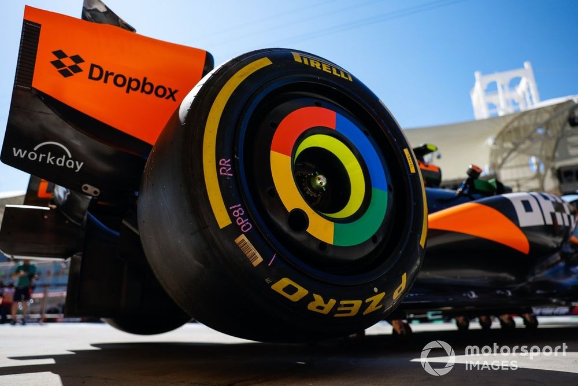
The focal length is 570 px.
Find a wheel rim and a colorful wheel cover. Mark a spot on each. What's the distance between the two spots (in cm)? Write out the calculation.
Wheel rim: at (318, 183), depth ≈ 141.7 cm
Colorful wheel cover: at (350, 214), depth ≈ 138.4 cm
Offset in the image plane ≈ 10.7 cm
Depth offset = 141.7 − 138.4 = 3.3 cm
Total distance = √(offset in the image plane² + depth offset²) = √(10.7² + 3.3²) = 11.2 cm
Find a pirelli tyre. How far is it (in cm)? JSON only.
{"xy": [284, 201], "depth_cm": 128.0}
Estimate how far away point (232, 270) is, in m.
1.18
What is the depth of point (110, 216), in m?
1.88
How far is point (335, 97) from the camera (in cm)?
155.3
